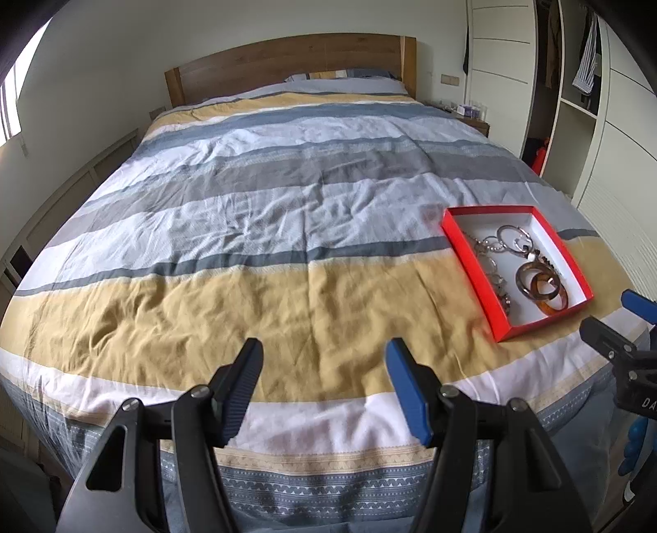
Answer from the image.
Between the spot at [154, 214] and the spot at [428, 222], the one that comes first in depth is the spot at [428, 222].
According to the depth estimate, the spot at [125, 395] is 0.195 m from the camera.
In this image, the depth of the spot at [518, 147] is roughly 1.089 m.
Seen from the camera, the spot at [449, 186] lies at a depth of 0.423 m.
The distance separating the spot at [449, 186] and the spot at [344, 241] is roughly 0.258 m.
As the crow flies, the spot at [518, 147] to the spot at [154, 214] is 1.847 m.
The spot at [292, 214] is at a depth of 0.402 m.
